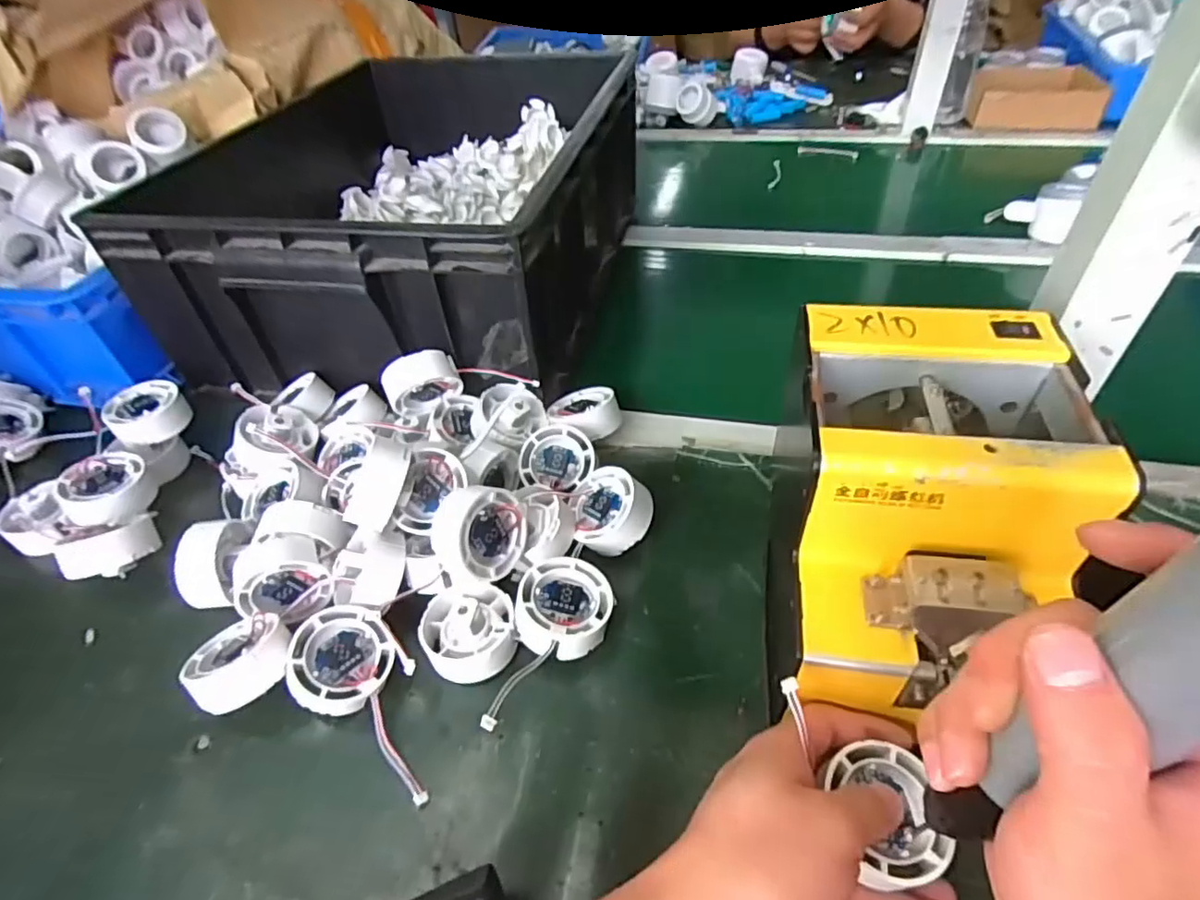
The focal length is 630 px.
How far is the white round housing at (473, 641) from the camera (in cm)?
36.8
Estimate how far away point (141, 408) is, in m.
0.48
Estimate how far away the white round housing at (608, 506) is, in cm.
41.6
